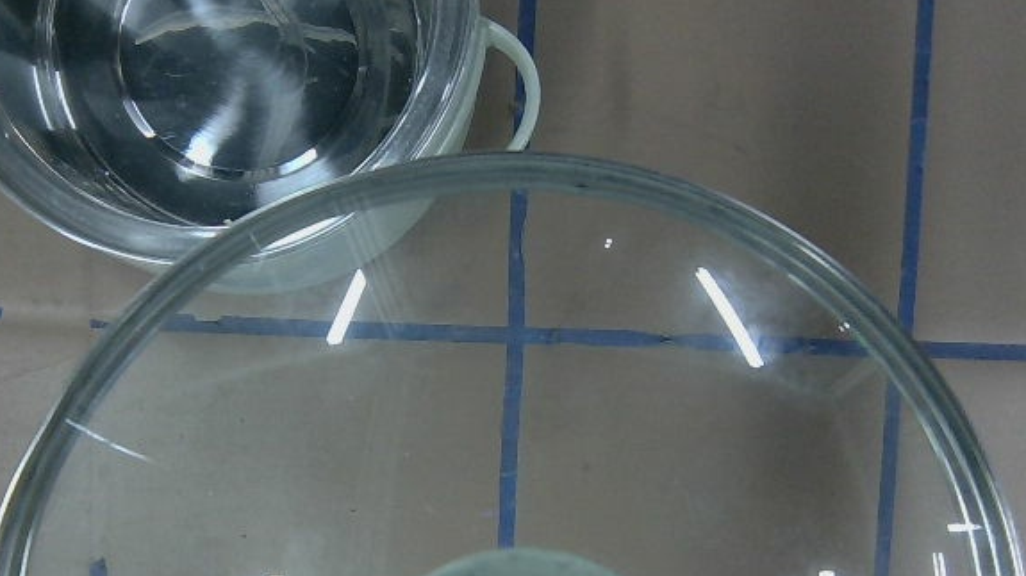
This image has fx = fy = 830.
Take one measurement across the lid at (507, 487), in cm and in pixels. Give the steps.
Actual size ~ 23.4 cm
Edge pixels: (5, 503), (990, 472)
Size in the image = sqrt((990 - 5)**2 + (503 - 472)**2) = 985 px
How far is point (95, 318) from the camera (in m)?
0.487
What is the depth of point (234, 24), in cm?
43.9
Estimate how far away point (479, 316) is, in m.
0.495
